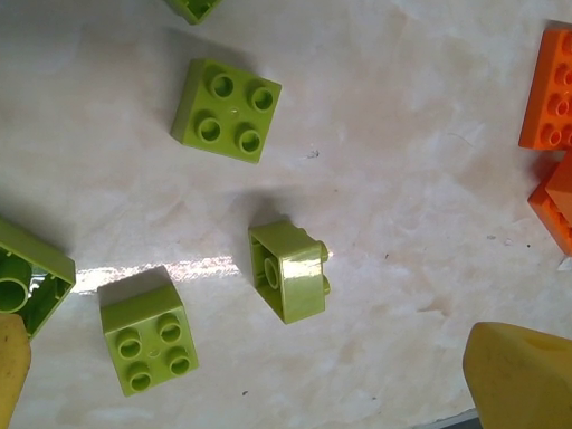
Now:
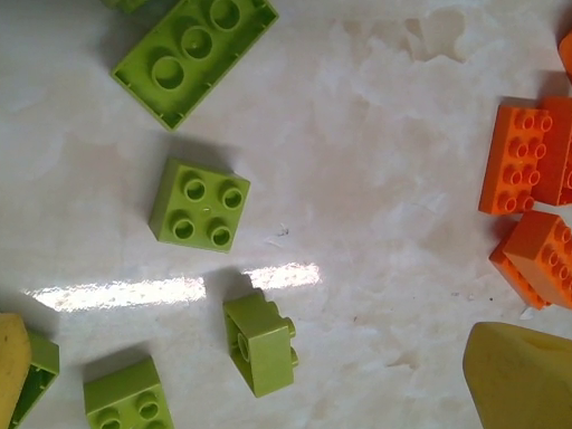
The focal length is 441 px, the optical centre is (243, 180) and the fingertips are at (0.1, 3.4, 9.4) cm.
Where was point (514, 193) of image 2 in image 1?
[559, 126]
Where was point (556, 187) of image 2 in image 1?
out of view
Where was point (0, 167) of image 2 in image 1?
[13, 58]
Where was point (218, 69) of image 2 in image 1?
out of view
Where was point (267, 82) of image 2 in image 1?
out of view
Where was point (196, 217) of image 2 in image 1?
[223, 118]
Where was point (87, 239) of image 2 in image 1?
[105, 146]
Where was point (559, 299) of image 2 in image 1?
out of view
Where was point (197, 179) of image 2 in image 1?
[224, 73]
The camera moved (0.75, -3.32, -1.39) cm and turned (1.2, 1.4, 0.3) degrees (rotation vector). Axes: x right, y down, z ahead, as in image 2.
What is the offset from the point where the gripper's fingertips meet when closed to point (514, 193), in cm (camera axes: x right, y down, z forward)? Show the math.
Same point in image 1: (559, 126)
Lens distortion: small
Without the rotation = (559, 126) rotated by (-1.2, -1.4, -0.3) degrees = (542, 135)
Disparity in y = 135 - 193 = -58 px
Pixels from centre = 135 - 180 = -45 px
Depth = (focal length * move down - pixels from centre * move ahead) / disparity = (441 * (-3.32) - (-45) * (-1.39)) / (-58) = (-1464.12 - 62.55) / (-58) = -1526.67 / (-58) = 26.3 cm
Right of the camera: about 16.4 cm
Down from the camera: about 0.8 cm
Offset = (right, down, depth) - fingertips = (16.4, 0.8, 26.3) - (0.1, 3.4, 9.4) = (16.3, -2.6, 16.9) cm
Between the fingers? no
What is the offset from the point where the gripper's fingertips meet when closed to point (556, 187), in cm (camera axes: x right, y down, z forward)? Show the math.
Same point in image 1: out of view, so can't triangulate
Depth by eye: about 25.5 cm
Right of the camera: about 18.4 cm
Down from the camera: about 0.4 cm
Offset = (right, down, depth) - fingertips = (18.4, 0.4, 25.5) - (0.1, 3.4, 9.4) = (18.3, -3.0, 16.1) cm
Between the fingers? no
